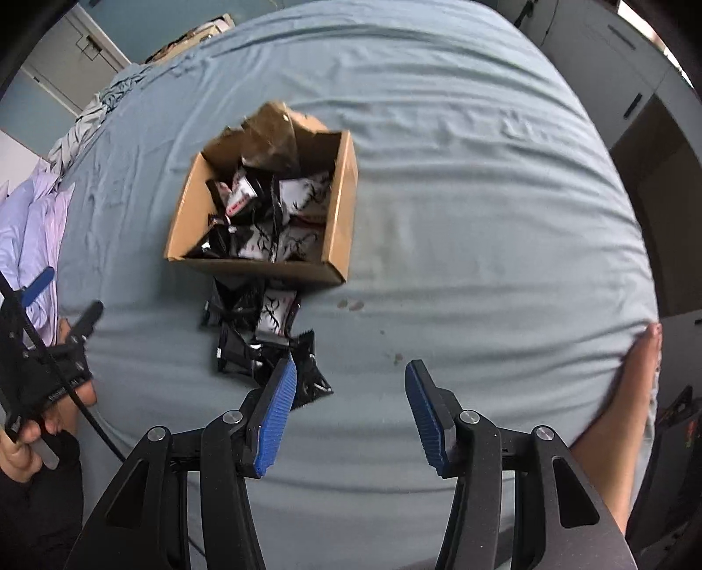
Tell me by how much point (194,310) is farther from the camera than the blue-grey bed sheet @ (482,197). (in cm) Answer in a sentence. That's about 5.2 centimetres.
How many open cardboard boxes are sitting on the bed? There is one open cardboard box on the bed.
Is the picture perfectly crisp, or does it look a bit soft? A bit soft and grainy
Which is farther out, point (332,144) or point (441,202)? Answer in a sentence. Point (441,202) is further away.
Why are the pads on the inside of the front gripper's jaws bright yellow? The pads on those jaws are actually blue, not yellow.
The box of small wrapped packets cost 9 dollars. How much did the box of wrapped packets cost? 9 dollars
